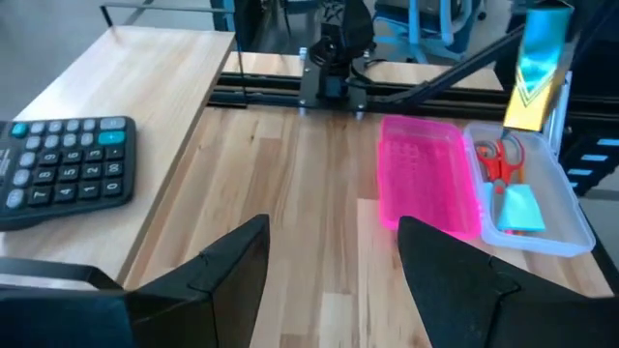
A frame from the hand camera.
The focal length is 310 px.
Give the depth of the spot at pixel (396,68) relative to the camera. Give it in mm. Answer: Around 717 millimeters.
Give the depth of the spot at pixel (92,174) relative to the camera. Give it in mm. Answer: Around 276 millimeters.
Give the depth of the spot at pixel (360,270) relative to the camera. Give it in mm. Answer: Around 404 millimeters.
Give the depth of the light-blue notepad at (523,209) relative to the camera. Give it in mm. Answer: Around 427 millimeters.
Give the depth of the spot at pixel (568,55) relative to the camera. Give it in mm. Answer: Around 267 millimeters.
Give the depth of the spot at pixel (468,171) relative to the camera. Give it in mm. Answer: Around 477 millimeters.
